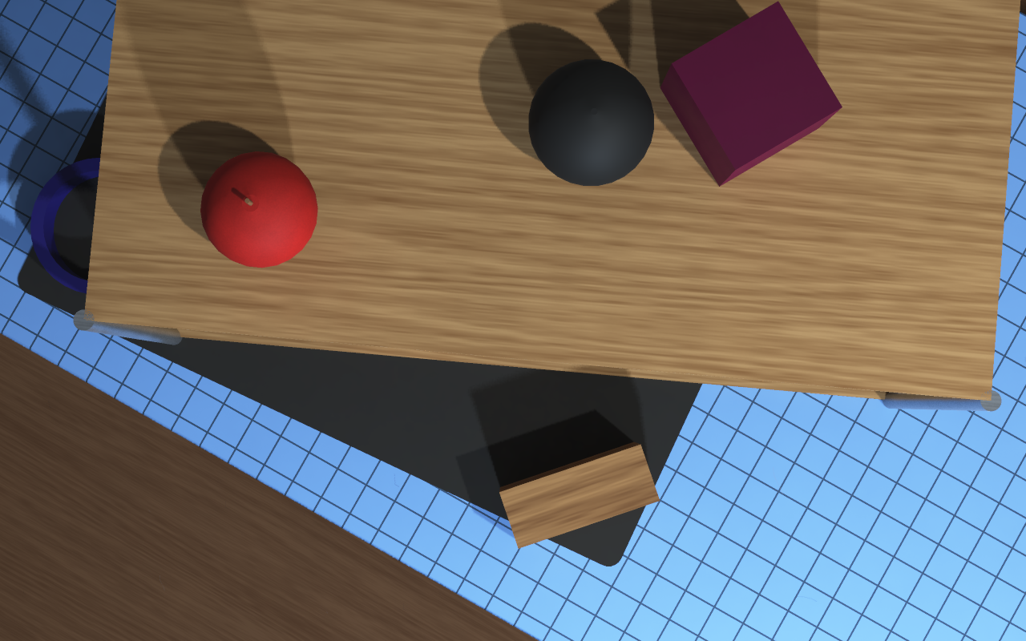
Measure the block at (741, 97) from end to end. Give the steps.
True size ≈ 7.9 cm
Opposite edges: (686, 130), (811, 56)
Size in the image = √((811 - 686)² + (130 - 56)²) = 145 px
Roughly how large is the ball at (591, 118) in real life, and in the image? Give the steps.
True size ≈ 6.5 cm
Opposite edges: (591, 59), (591, 185)
Size in the image = 185 - 59 = 126 px
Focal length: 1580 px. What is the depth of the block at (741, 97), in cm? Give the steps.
Depth = focal length × true size / size in the image = 1580 × 7.9 / 145 = 86.1 cm
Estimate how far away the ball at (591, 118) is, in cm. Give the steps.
Depth = focal length × true size / size in the image = 1580 × 6.5 / 126 = 81.5 cm
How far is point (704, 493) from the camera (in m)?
1.087
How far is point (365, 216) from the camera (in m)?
0.865
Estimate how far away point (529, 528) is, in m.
1.028
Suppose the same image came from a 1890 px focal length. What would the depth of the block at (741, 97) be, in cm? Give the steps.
Depth = focal length × true size / size in the image = 1890 × 7.9 / 145 = 103.0 cm
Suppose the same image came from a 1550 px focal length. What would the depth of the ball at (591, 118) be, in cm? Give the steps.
Depth = focal length × true size / size in the image = 1550 × 6.5 / 126 = 80.0 cm
